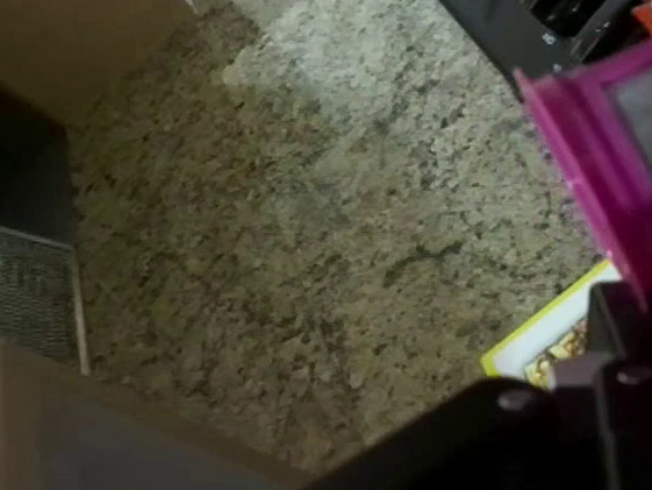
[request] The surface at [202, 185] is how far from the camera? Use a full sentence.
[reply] Seen from the camera, the surface at [202, 185] lies at a depth of 89.0 centimeters.
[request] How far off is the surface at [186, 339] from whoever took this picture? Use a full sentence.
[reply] The surface at [186, 339] has a depth from the camera of 78.3 centimeters.
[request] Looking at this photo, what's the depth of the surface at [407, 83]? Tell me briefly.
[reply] The depth of the surface at [407, 83] is 76.5 centimeters.
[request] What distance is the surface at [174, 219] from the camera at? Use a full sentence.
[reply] The surface at [174, 219] has a depth from the camera of 89.3 centimeters.
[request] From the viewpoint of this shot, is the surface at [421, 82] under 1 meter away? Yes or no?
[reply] yes
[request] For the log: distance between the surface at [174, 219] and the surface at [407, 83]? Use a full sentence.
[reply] The actual distance between the surface at [174, 219] and the surface at [407, 83] is close to 28.1 centimeters.
